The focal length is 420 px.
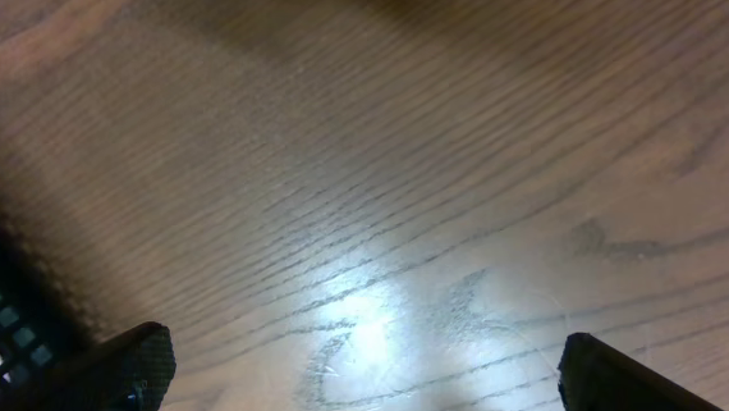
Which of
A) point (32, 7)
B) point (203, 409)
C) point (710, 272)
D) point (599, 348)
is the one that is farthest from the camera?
point (203, 409)

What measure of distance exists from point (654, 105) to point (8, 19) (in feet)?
0.937

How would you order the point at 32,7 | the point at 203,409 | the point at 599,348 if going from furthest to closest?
the point at 203,409
the point at 32,7
the point at 599,348

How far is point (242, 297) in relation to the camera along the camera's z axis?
0.710 feet

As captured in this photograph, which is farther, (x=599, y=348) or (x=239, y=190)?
(x=239, y=190)

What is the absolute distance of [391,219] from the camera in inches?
7.91

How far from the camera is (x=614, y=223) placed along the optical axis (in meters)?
0.197

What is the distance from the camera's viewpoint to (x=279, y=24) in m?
0.177

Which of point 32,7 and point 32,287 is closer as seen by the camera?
point 32,7

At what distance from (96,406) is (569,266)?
7.87 inches

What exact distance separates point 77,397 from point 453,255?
0.166 m

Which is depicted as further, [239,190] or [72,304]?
[72,304]

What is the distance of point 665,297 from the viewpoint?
0.681ft

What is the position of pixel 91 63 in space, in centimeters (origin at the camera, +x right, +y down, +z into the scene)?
(-12.2, -6.4, 18.4)

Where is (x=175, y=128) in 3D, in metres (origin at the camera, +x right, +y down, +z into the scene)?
(-0.087, -0.036, 0.192)

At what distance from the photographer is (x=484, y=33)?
6.90 inches

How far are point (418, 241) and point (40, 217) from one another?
0.191 meters

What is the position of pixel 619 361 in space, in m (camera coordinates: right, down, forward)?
(0.048, 0.029, 0.077)

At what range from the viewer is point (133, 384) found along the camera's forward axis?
3.20 inches

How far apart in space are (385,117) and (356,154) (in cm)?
2.1

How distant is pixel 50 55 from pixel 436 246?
19.7 cm

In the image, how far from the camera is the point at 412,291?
0.695 ft

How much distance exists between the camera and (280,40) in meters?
0.179
